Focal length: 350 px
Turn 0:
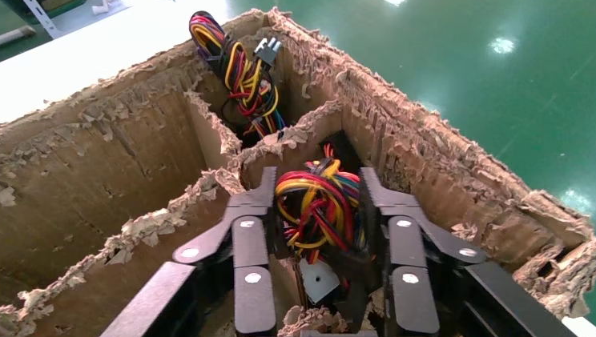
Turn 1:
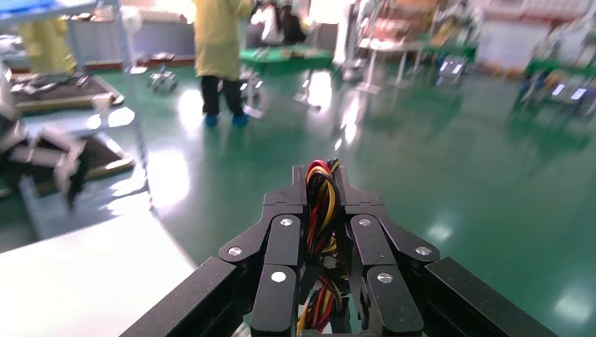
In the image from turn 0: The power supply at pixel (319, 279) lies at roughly 191 millimetres from the camera.
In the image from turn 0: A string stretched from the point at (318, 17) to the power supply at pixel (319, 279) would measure 1828 millimetres.
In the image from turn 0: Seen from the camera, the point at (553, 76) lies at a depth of 1352 millimetres.
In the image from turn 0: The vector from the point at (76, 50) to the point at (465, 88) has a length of 1311 millimetres.
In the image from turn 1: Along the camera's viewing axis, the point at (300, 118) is 3637 millimetres out.
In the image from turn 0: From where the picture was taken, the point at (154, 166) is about 290 millimetres away.
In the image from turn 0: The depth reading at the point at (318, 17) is 1810 millimetres.
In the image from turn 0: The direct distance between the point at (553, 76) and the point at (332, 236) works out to 1586 millimetres.
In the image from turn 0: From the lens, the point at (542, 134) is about 1215 millimetres away.
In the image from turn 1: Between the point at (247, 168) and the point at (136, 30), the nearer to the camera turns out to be the point at (247, 168).
